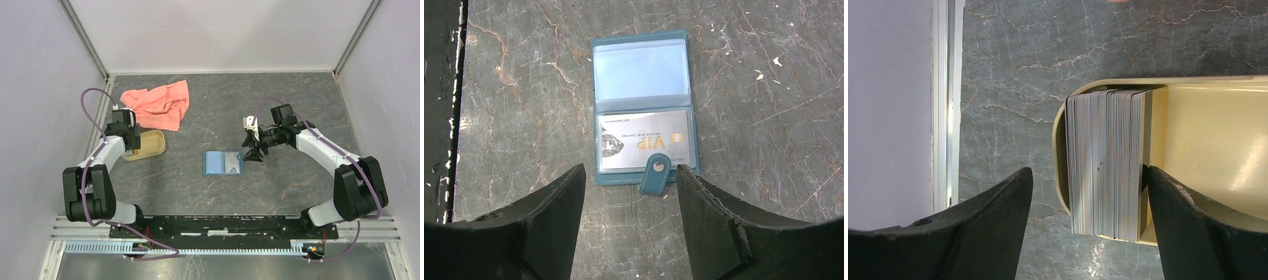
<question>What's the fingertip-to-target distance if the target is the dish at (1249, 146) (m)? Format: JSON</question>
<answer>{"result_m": 0.106}</answer>
